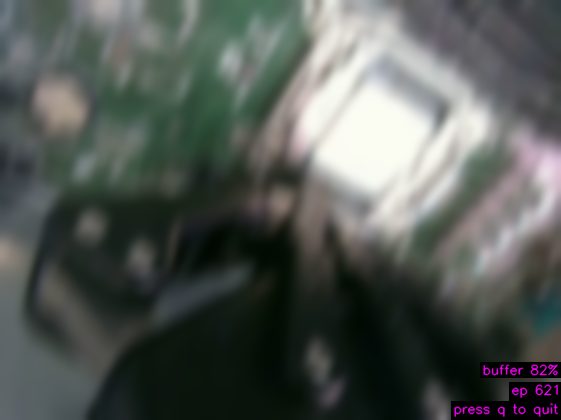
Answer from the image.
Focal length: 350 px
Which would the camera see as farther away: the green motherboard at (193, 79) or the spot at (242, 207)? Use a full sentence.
Of the green motherboard at (193, 79) and the spot at (242, 207), the camera is farther from the green motherboard at (193, 79).
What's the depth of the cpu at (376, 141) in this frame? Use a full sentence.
The cpu at (376, 141) appears at a camera distance of 0.145 m.
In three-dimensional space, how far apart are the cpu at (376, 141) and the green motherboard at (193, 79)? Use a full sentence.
The actual distance between the cpu at (376, 141) and the green motherboard at (193, 79) is close to 0.078 m.
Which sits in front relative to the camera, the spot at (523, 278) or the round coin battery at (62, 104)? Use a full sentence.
Of the spot at (523, 278) and the round coin battery at (62, 104), the one in front from the camera's view is the round coin battery at (62, 104).
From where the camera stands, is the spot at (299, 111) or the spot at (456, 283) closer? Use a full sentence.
Of the spot at (299, 111) and the spot at (456, 283), the one in front from the camera's view is the spot at (299, 111).
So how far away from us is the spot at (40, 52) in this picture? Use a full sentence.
In this image, the depth of the spot at (40, 52) is roughly 0.128 m.
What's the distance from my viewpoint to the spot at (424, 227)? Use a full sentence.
Measured from the camera, the spot at (424, 227) is 0.177 m away.
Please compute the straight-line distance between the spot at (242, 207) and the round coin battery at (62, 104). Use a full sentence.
A string stretched from the spot at (242, 207) to the round coin battery at (62, 104) would measure 0.086 m.
